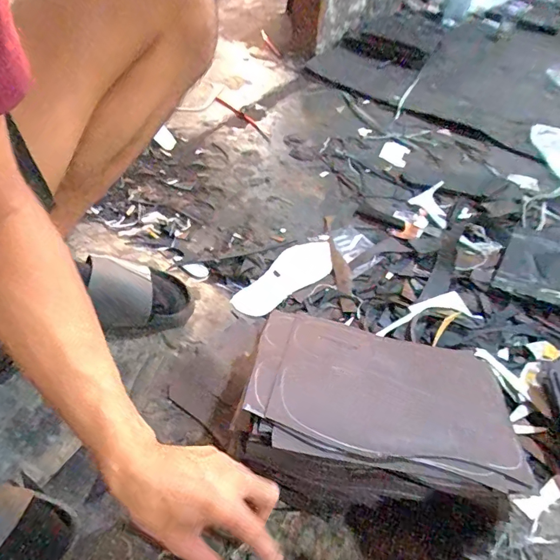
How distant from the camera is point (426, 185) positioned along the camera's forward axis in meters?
0.932

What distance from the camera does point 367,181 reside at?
953mm

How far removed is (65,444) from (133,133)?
1.110ft

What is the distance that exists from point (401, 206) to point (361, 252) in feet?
0.580

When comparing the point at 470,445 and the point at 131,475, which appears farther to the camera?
the point at 470,445

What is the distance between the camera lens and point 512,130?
1.118m

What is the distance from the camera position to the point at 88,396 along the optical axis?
327 mm

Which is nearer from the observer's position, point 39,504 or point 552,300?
point 39,504

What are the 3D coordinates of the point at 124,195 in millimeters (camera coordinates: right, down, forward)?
(-306, -166, 845)

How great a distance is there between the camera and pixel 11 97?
245 mm

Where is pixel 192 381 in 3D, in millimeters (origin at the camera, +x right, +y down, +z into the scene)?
(-108, 124, 527)

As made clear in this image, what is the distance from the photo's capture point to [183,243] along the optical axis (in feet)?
2.510

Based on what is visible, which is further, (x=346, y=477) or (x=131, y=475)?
(x=346, y=477)

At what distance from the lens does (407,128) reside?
106.9 centimetres

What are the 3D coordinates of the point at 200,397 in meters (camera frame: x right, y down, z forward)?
(-0.095, 0.140, 0.514)

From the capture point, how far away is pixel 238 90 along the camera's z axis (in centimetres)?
121.3

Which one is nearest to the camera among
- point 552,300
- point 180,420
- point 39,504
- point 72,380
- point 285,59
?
point 72,380

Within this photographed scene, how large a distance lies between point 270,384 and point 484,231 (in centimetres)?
60.6

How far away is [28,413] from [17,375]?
5.2 cm

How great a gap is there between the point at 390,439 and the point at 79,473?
0.314 metres

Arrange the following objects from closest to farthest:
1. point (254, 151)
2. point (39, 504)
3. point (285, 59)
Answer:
point (39, 504), point (254, 151), point (285, 59)

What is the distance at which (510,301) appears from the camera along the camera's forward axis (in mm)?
709

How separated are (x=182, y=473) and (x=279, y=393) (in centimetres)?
12.0
